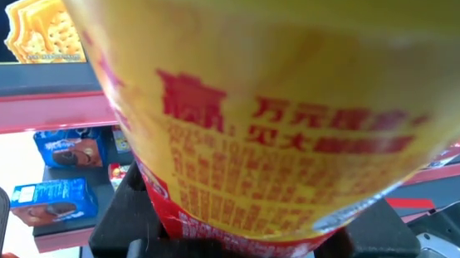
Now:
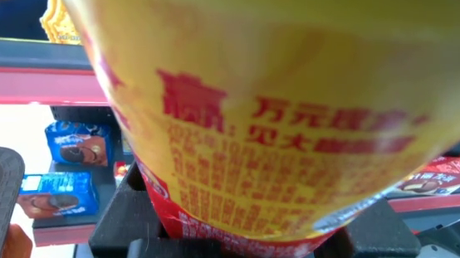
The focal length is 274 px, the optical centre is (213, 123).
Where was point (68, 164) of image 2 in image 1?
[62, 168]
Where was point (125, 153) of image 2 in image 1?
[120, 151]
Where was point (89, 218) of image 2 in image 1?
[89, 221]
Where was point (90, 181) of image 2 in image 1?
[85, 187]
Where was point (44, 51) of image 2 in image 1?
[14, 73]
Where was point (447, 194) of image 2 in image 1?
[440, 166]
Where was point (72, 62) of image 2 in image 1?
[46, 85]
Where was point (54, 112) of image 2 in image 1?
hidden
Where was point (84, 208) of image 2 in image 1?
[83, 212]
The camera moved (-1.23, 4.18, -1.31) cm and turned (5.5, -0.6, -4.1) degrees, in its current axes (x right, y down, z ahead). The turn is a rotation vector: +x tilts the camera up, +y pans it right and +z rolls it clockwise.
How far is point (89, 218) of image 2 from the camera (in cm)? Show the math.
Match in image 1: (89, 221)
Lens distortion: small
Without the rotation = (89, 221) rotated by (-5.5, 0.6, 4.1) degrees = (80, 242)
Parallax in y = 242 - 218 = 24 px
Pixels from centre = 242 - 123 = 119 px
Depth = (focal length × move down - pixels from centre × move ahead) / parallax = (274 × 4.18 - 119 × (-1.31)) / 24 = (1145.32 - (-155.89)) / 24 = 1301.21 / 24 = 54.2 cm
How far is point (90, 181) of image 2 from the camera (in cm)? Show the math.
Match in image 1: (85, 187)
Lens distortion: small
Without the rotation = (85, 187) rotated by (-5.5, 0.6, 4.1) degrees = (80, 205)
Parallax in y = 205 - 181 = 24 px
Pixels from centre = 205 - 123 = 82 px
Depth = (focal length × move down - pixels from centre × move ahead) / parallax = (274 × 4.18 - 82 × (-1.31)) / 24 = (1145.32 - (-107.42)) / 24 = 1252.74 / 24 = 52.2 cm
